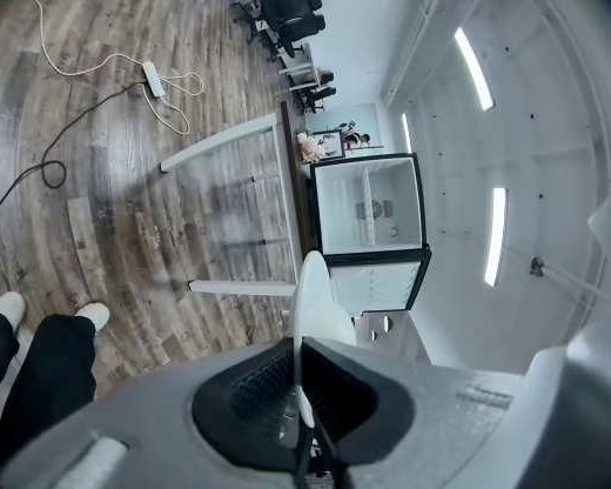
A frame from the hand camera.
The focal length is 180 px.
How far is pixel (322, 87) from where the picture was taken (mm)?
3879 millimeters, roughly.
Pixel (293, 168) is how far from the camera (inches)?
It's 24 inches away.
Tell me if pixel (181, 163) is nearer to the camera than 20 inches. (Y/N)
N.
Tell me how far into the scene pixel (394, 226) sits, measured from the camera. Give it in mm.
Around 878 millimeters.
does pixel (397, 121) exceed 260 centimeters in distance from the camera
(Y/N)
Y.
